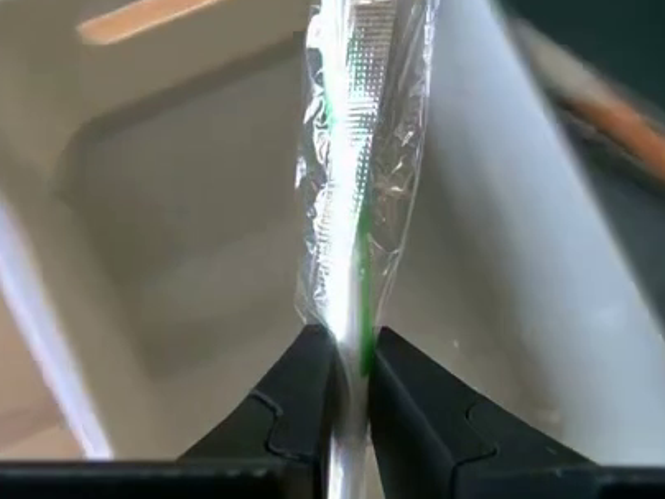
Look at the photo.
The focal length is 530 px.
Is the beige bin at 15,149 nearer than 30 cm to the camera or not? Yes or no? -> yes
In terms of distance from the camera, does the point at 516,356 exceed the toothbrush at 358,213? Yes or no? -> yes
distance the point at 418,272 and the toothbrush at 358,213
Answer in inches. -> 4.0 in
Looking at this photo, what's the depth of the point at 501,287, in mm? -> 194 mm
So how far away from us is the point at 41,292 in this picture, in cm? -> 13.1 cm
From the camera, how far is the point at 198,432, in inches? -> 7.1 in
